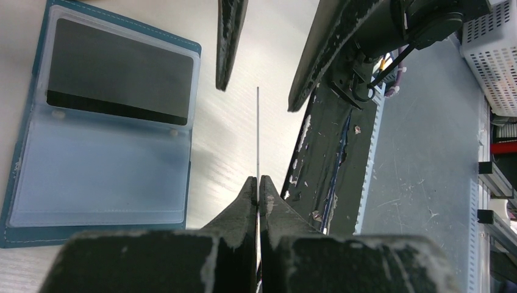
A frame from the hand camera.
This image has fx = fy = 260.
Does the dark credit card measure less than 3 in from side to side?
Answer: yes
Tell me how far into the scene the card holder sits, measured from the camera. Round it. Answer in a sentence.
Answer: Along the camera's viewing axis, the card holder is 7 in out.
